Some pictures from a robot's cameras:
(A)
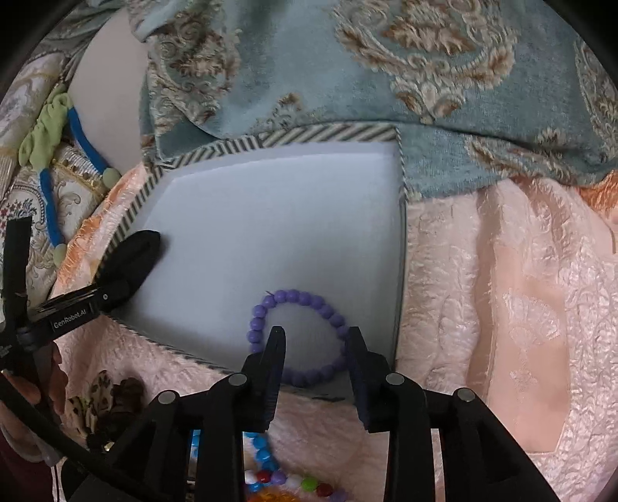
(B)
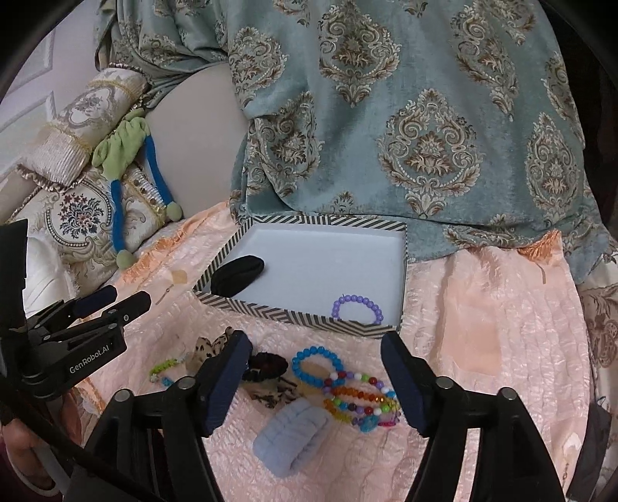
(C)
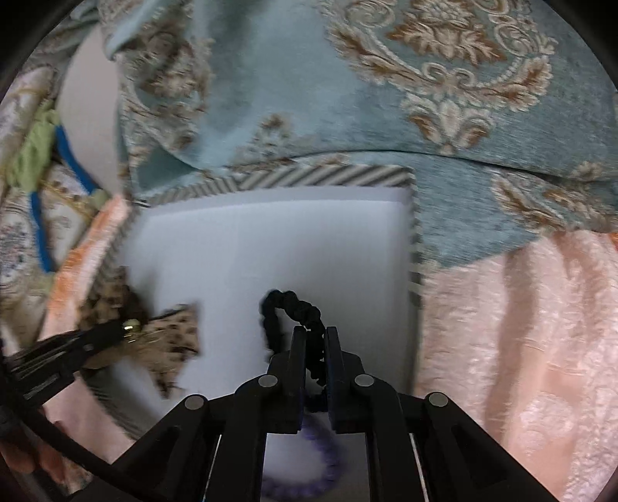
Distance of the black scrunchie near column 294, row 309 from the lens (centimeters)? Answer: 13.7
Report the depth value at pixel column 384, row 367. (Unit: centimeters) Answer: 12.0
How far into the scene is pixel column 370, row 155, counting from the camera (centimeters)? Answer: 18.1
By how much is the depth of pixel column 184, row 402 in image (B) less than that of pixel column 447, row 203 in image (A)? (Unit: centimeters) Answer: 11.7
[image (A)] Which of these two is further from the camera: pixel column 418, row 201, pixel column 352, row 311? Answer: pixel column 418, row 201
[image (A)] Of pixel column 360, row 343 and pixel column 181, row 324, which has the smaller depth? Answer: pixel column 360, row 343
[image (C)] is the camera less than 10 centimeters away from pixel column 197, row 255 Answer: no
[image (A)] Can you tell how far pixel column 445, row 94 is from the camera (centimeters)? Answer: 16.8
